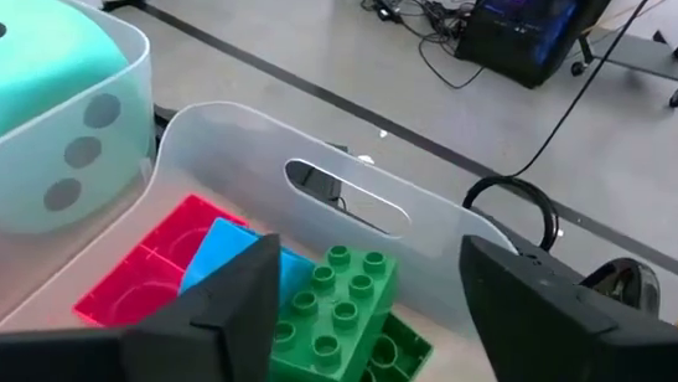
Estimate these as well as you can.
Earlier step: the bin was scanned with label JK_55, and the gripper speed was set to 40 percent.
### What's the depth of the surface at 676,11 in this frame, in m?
2.78 meters

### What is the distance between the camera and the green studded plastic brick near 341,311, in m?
0.14 meters

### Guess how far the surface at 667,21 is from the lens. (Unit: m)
2.64 meters

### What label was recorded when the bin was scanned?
The bin's recorded label was JK_55.

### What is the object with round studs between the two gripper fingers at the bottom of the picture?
It is a green plastic toy brick.

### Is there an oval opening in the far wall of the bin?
Yes, there is.

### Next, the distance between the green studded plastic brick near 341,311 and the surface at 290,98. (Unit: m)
1.47 meters

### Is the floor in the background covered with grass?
No, it isn't.

